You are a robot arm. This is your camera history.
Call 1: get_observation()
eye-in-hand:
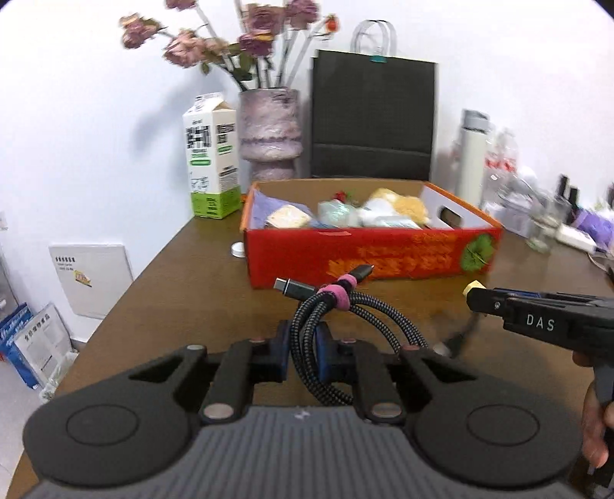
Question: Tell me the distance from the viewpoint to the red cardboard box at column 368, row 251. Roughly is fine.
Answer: About 12 inches

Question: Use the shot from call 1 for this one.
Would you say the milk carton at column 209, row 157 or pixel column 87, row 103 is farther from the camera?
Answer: Pixel column 87, row 103

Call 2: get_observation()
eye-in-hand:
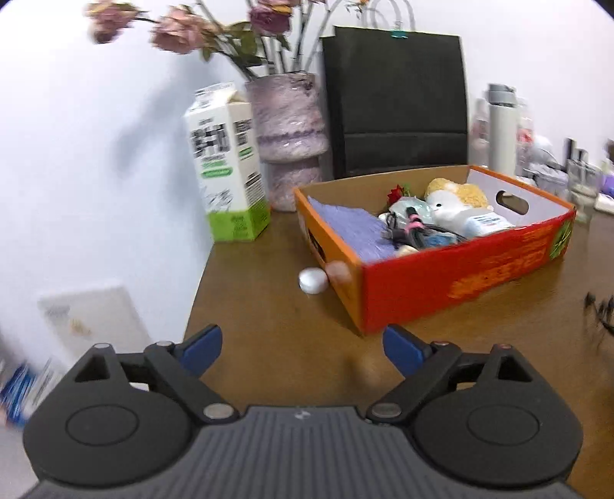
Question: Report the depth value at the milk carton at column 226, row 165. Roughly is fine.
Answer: About 14 inches

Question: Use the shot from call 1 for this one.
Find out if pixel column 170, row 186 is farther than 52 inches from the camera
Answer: No

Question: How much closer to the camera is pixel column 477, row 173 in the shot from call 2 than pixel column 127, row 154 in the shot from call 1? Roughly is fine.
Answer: 9 inches

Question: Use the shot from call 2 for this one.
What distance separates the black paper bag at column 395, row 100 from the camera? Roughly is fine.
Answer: About 17 inches

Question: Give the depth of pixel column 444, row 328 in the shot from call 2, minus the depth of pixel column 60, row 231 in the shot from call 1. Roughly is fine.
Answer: -21 inches

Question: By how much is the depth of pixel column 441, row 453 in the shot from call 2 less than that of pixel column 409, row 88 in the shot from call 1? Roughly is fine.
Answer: 17 inches

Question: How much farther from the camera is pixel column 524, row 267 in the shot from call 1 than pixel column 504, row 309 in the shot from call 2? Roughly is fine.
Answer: 5 inches

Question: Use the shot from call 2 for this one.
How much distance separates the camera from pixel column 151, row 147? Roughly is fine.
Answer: About 20 inches

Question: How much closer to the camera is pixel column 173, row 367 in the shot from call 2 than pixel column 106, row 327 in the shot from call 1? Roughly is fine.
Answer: 7 inches

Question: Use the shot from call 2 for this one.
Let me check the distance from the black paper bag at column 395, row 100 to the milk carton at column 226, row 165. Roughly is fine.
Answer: About 12 inches

